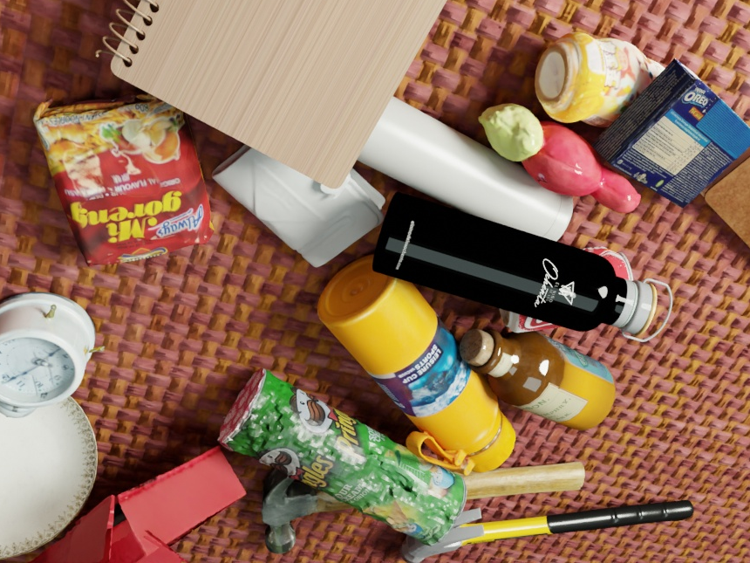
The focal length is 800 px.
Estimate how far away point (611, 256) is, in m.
0.642
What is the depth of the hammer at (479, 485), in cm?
81.6
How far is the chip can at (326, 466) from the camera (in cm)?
71.8
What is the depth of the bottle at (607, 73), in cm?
57.7
